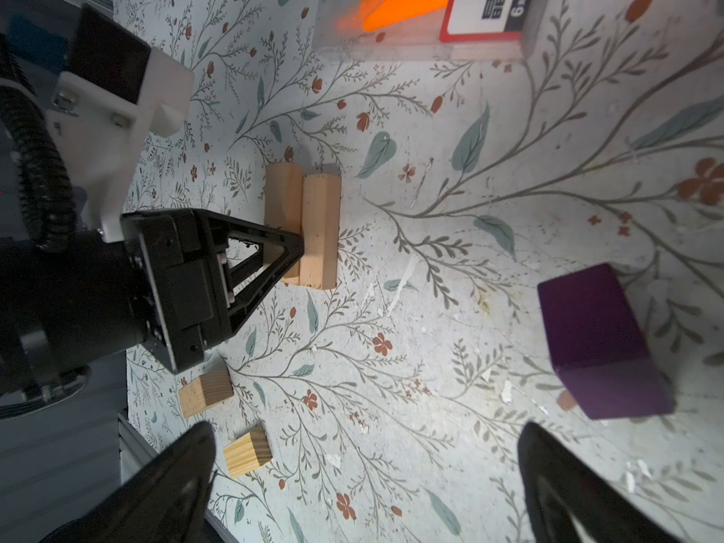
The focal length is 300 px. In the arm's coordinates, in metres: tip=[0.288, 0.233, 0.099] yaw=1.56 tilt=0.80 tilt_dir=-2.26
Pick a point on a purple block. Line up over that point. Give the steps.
Purple block: at (599, 338)
Going straight down, the gripper lands at: (467, 365)
Offset right in the image ≈ 0.058 m
Offset up in the image ≈ 0.026 m
Image right, in the arm's axes = (cos(yaw), sin(yaw)) = (cos(1.56), sin(1.56)) = (0.011, 1.000)
Image up, in the arm's axes = (-sin(yaw), cos(yaw)) = (-1.000, 0.011)
Move = offset right × image right + offset up × image up = 0.058 × (0.011, 1.000) + 0.026 × (-1.000, 0.011) = (-0.025, 0.058) m
Goal = tip + move = (0.288, 0.233) + (-0.025, 0.058) = (0.263, 0.291) m
Distance to move = √((-0.025)² + 0.058²) = 0.063 m
Already lined up (within 0.02 m)? 0.063 ≥ 0.02, so no
